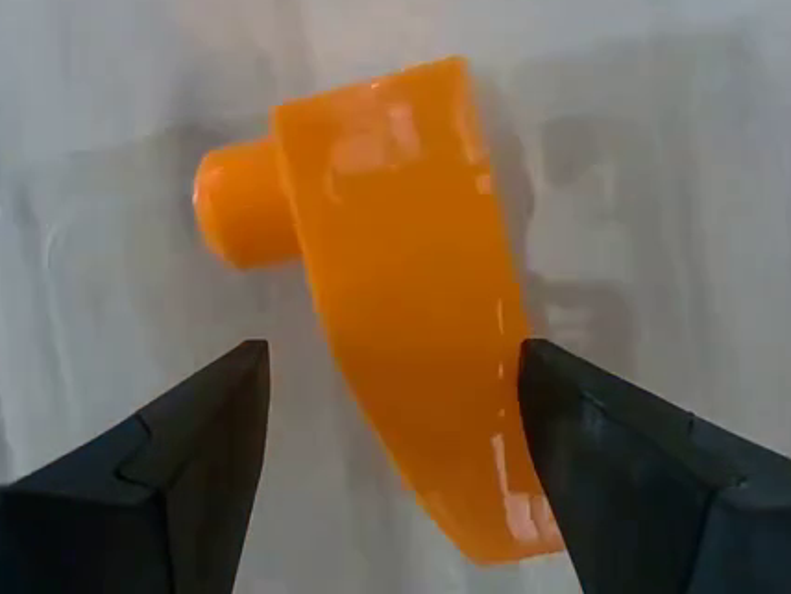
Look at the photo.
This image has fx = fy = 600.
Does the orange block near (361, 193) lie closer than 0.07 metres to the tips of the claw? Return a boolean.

True

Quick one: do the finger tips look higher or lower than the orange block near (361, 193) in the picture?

Lower

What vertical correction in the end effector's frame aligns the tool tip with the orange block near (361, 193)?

0.031 metres up

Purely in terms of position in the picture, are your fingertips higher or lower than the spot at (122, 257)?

Lower

